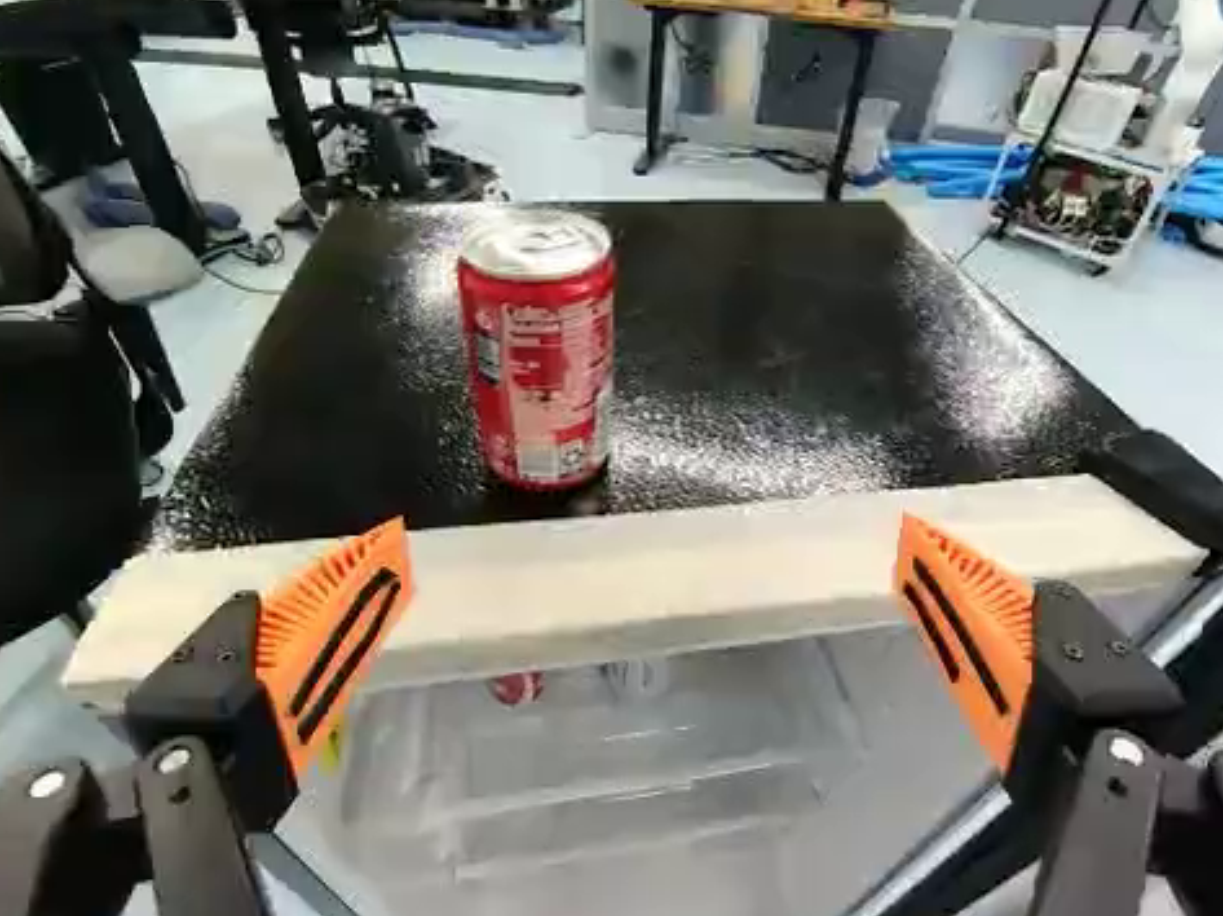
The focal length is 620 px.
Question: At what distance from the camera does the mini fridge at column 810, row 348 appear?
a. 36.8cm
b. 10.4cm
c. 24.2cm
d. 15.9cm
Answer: a

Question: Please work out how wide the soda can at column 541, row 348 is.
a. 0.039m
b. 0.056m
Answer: b

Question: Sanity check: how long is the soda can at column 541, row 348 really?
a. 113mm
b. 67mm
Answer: a

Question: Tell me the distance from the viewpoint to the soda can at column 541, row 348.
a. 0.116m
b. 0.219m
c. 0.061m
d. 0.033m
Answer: b

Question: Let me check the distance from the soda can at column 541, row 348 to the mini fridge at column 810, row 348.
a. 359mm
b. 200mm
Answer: b

